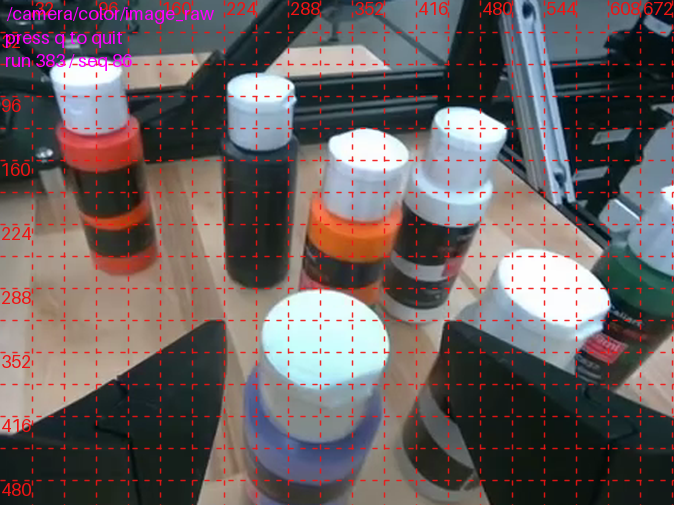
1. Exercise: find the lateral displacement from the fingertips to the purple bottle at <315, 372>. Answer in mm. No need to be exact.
Left 7 mm
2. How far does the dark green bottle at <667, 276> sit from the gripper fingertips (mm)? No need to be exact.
122 mm
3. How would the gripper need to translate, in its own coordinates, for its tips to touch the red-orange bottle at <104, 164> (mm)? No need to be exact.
Left 93 mm, up 25 mm, forward 102 mm
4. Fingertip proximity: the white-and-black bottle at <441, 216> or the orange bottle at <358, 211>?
The orange bottle
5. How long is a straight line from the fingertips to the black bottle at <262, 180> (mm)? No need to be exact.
105 mm
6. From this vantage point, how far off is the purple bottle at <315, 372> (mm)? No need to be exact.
93 mm
